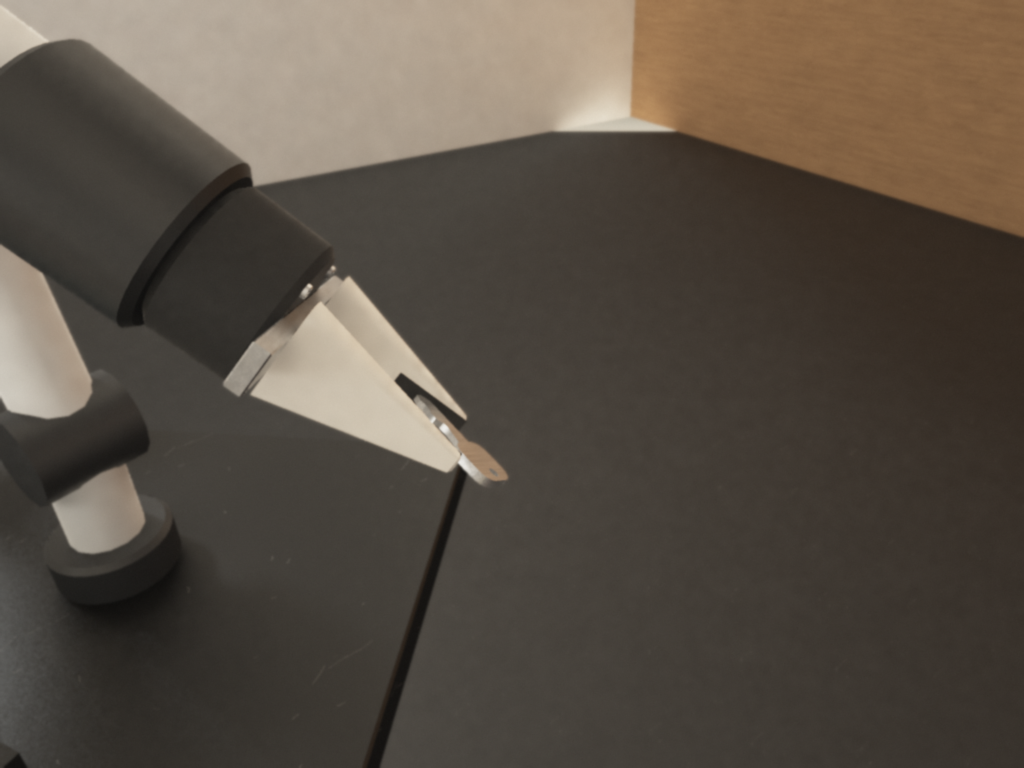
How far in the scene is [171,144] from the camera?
227 millimetres

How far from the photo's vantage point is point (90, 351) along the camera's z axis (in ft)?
7.81

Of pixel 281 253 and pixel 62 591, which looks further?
pixel 62 591

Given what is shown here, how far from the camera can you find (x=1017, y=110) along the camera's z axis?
2776 millimetres

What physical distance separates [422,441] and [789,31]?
3827 millimetres

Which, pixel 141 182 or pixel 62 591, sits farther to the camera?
pixel 62 591

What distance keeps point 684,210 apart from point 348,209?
1.42 meters

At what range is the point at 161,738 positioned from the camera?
470 millimetres

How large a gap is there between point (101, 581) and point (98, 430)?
0.365 ft

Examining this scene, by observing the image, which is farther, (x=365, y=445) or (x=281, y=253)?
(x=365, y=445)

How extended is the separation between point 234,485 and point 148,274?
0.48 m

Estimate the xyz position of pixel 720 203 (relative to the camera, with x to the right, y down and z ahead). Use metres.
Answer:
(0.868, -0.751, 3.303)

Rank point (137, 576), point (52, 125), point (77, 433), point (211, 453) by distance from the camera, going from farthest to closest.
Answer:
point (211, 453) > point (137, 576) > point (77, 433) > point (52, 125)

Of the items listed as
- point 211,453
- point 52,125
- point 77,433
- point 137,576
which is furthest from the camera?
point 211,453

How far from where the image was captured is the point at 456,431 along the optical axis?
27.8cm

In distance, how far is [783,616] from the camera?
1.43 meters

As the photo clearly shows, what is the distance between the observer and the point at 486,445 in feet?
6.24

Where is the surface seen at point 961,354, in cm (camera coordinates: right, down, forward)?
(123.9, -8.1, 218.7)

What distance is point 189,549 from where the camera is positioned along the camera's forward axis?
60.8 centimetres

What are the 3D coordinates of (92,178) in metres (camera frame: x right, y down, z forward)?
(-0.114, -0.056, 0.216)

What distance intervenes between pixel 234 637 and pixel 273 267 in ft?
1.25

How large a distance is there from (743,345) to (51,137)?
2205mm

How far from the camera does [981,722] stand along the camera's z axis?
1.23 meters
